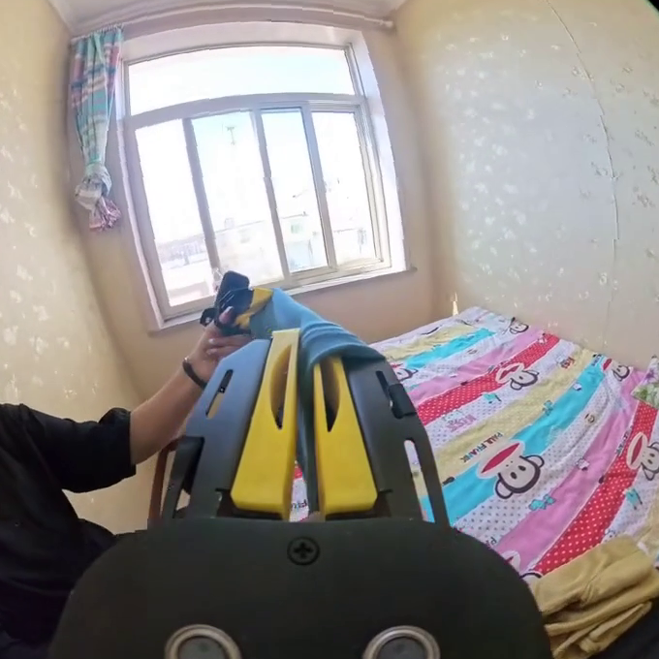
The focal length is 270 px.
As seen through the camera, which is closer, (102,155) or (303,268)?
(102,155)

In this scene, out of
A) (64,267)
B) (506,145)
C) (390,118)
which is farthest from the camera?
(390,118)

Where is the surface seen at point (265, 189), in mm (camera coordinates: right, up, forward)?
(-434, 985, 1725)

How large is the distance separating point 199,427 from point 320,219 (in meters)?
2.058

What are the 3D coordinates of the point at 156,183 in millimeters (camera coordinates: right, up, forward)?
(-1123, 991, 1425)

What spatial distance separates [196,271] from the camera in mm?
1676

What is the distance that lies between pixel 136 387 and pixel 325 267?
1639 mm

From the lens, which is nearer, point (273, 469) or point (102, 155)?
point (273, 469)

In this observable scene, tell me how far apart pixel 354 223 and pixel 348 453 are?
7.240 ft

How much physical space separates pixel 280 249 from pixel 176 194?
2.691 ft

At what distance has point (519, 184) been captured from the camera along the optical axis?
1286mm

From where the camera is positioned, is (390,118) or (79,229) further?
(390,118)

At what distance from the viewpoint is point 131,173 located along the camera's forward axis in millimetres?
1304

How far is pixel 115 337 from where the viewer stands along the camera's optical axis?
1.412 meters

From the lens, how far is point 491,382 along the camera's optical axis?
43.01 inches

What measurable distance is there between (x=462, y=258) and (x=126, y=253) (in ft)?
7.578

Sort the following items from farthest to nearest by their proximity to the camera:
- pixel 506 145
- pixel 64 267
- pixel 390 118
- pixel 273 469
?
1. pixel 390 118
2. pixel 506 145
3. pixel 64 267
4. pixel 273 469

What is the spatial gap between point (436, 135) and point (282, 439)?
7.650 feet

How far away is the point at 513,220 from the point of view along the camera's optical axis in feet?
4.657

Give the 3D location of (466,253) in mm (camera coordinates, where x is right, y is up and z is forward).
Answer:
(1023, 565, 1848)

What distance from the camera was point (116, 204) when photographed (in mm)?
1215

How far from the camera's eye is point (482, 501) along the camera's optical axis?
0.607 metres

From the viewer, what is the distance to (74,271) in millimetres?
1041
